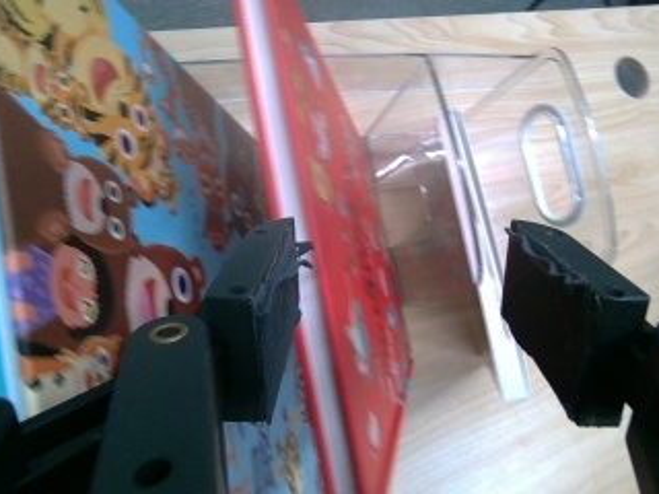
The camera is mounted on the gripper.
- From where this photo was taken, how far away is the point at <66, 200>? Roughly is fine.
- ~10 cm.
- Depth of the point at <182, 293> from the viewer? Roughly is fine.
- ~15 cm.
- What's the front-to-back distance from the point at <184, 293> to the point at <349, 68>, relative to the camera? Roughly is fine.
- ~12 cm.
